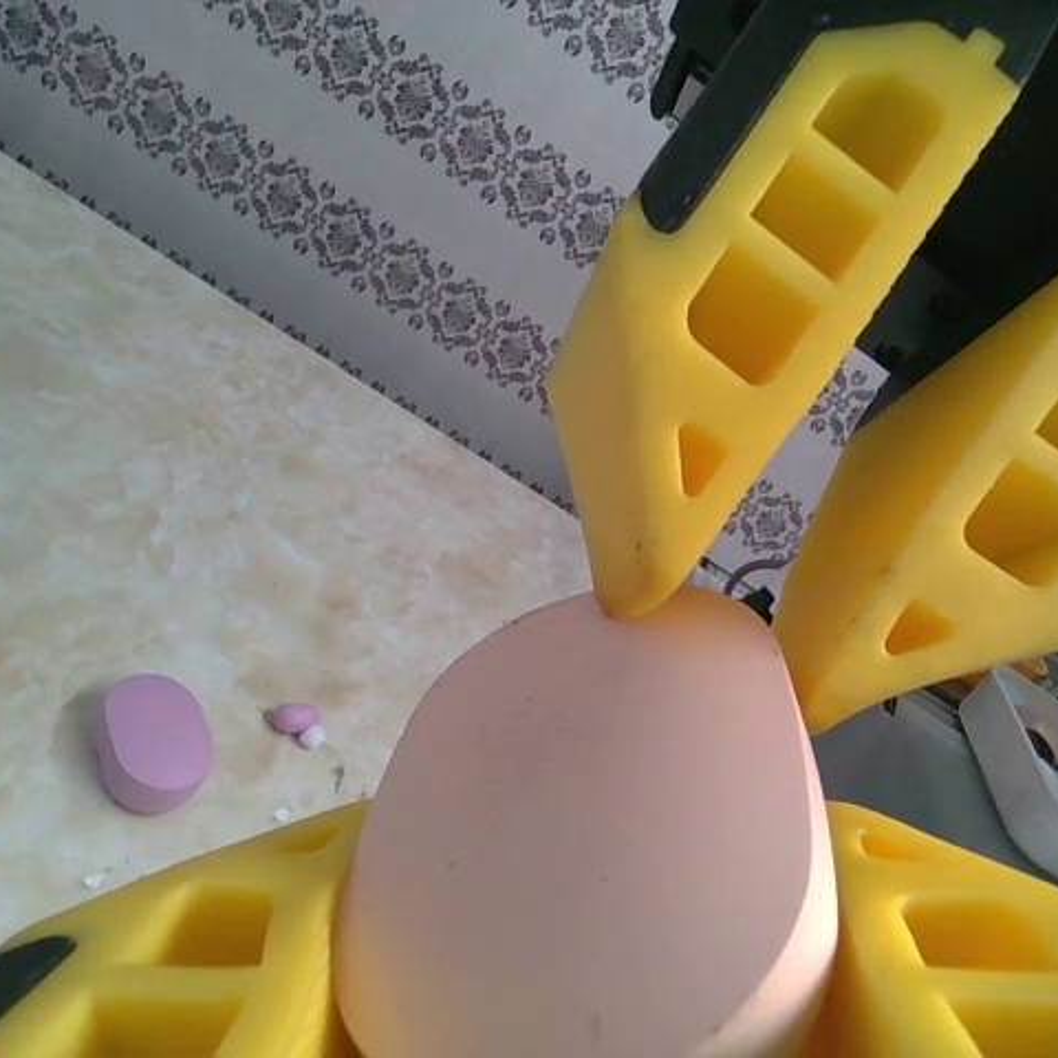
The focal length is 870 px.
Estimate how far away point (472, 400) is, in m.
0.82
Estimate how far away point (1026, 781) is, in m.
0.79
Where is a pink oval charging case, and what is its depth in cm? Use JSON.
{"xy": [589, 862], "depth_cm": 6.6}
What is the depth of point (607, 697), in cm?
8.2
